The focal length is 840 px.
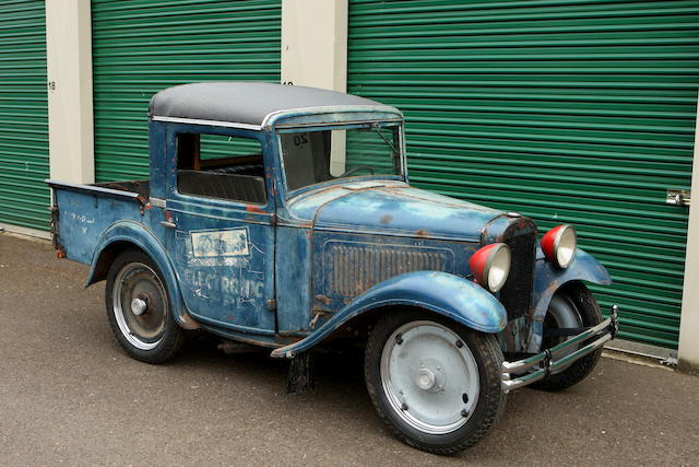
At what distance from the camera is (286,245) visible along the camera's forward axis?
16.3 feet

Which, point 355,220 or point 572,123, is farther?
point 572,123

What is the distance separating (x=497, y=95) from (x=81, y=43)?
5.63 metres

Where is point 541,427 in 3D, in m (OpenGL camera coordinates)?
(1.10, -1.11, -4.82)

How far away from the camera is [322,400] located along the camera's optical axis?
5.16 metres

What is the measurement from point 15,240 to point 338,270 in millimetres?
7100

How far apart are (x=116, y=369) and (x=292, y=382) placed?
4.69ft

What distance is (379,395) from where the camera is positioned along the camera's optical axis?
4.53 metres

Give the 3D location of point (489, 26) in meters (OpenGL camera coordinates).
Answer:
(1.13, 1.67, -6.79)

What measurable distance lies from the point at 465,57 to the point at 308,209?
2663mm

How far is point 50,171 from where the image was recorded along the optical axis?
34.9 ft

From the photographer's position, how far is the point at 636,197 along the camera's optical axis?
6184 millimetres

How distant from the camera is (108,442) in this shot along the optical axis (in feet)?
14.6

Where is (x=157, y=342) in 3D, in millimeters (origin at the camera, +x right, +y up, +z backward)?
(-1306, -744, -5723)

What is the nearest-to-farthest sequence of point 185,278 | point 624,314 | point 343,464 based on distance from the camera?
point 343,464 → point 185,278 → point 624,314

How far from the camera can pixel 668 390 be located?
217 inches

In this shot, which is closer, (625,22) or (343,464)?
(343,464)

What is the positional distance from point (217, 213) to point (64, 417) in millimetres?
1474

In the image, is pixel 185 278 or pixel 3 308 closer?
pixel 185 278

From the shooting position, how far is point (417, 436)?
14.5 feet

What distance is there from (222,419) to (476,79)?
3.60 metres

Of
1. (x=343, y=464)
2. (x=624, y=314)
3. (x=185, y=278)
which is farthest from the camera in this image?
(x=624, y=314)

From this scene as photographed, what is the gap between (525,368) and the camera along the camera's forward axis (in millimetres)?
4309
